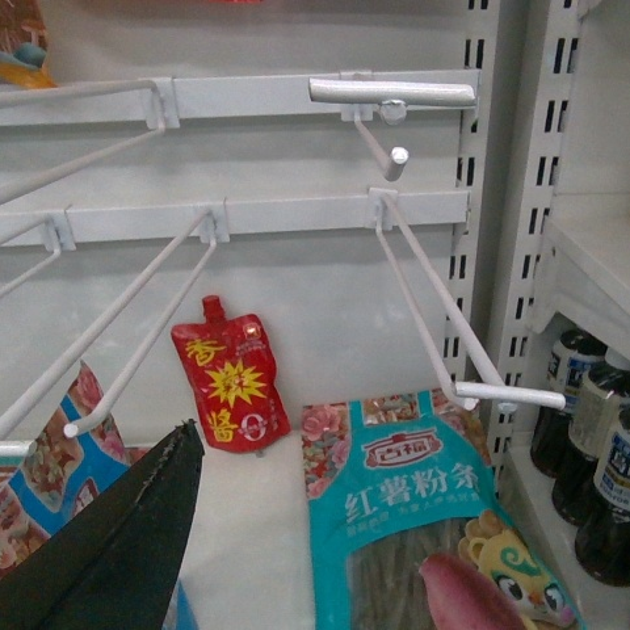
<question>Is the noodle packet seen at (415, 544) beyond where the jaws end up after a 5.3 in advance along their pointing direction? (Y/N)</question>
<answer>Y.</answer>
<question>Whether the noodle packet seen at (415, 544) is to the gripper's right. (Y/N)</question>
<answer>Y.</answer>
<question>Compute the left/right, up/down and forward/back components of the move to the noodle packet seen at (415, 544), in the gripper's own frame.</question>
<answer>Right 1.2 in; down 11.3 in; forward 7.8 in.</answer>
